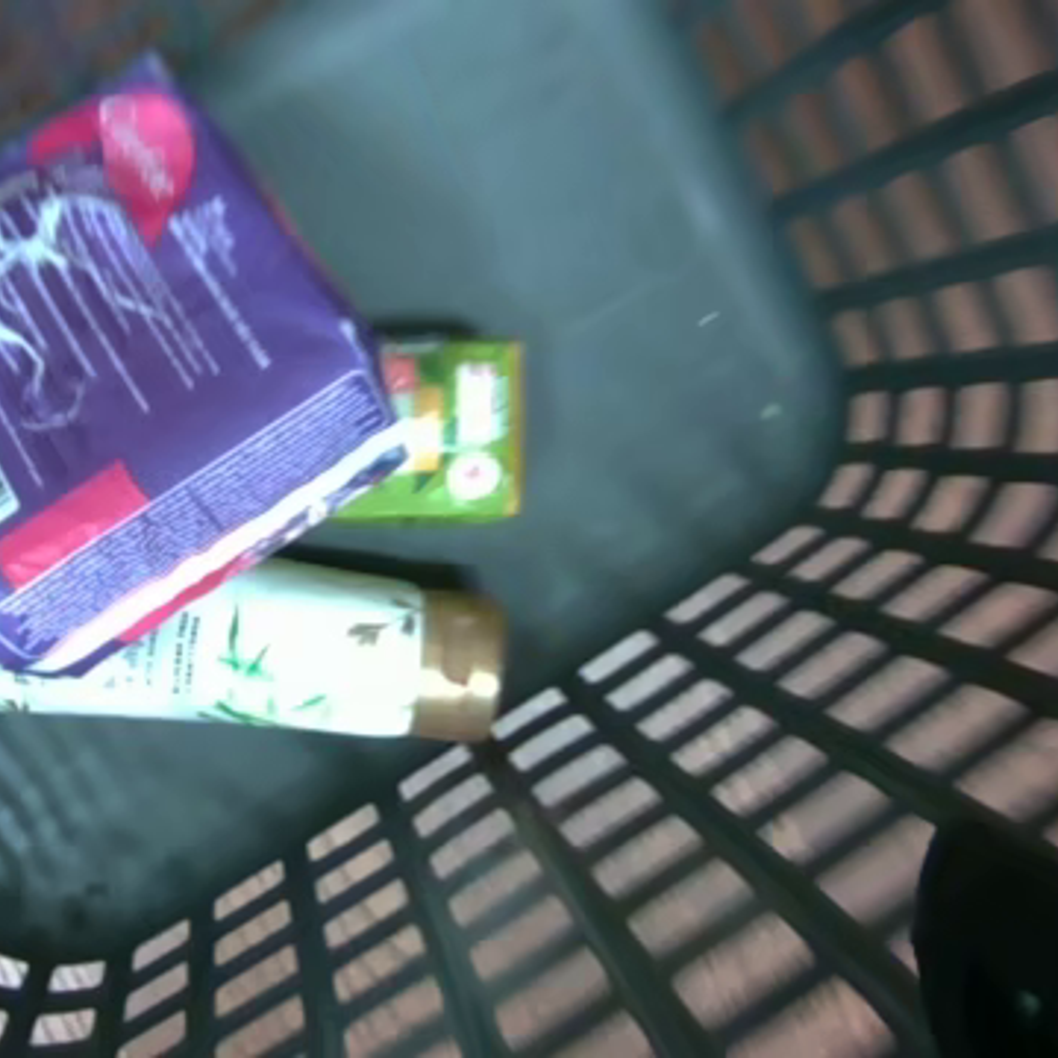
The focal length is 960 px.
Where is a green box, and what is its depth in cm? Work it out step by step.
Pixel: (451, 377)
Edge pixels: (429, 342), (429, 518)
Size in pixels = 518 − 342 = 176 px
Real size ≈ 5.3 cm
Distance = focal length × real size / size in pixels = 960 × 5.3 / 176 = 28.9 cm
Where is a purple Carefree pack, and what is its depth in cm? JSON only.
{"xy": [92, 342], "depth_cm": 22.9}
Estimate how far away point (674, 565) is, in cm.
34.3
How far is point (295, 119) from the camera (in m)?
0.311
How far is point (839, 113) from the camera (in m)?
0.280
